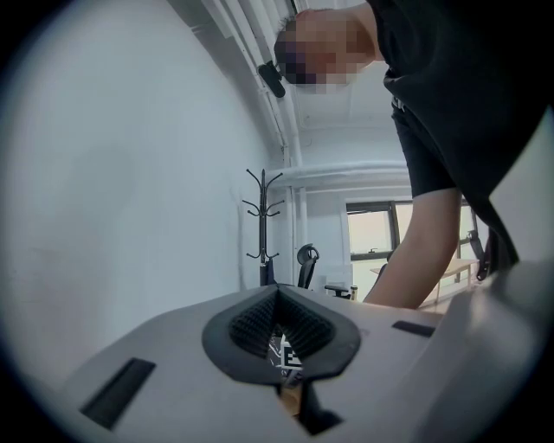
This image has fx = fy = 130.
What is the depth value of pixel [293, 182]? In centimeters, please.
178
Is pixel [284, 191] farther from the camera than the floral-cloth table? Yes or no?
floral-cloth table not found
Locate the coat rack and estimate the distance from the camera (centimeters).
[262, 226], 101 centimetres
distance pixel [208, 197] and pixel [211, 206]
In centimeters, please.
6
